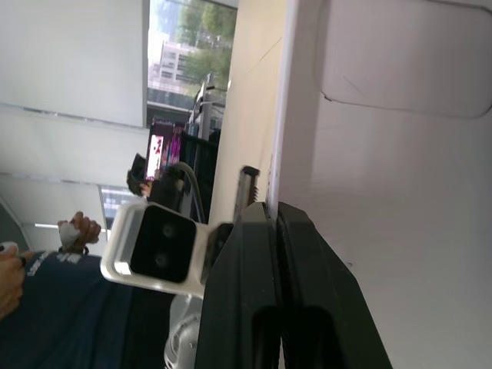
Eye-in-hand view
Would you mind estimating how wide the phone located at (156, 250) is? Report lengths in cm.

5.8

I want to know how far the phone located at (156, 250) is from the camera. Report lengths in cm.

17.4

